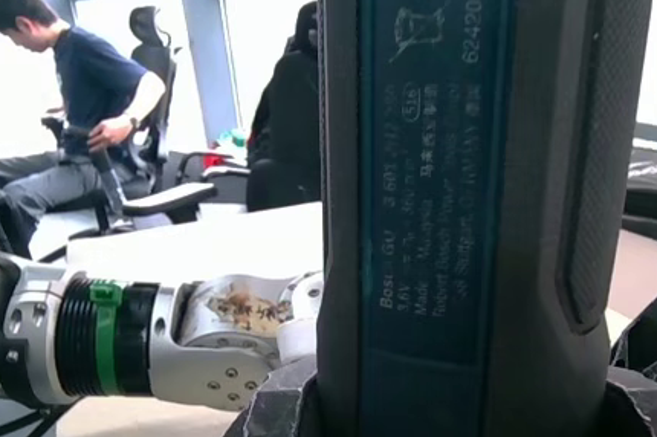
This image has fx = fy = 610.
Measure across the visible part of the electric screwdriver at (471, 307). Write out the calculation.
Actual size: about 3.2 cm
Opposite edges: (323, 306), (604, 309)
Size in pixels = sqrt((604 - 323)^2 + (309 - 306)^2) = 281 px
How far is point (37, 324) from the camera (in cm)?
26.7
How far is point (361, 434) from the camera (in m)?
0.073
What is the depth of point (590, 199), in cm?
6.3
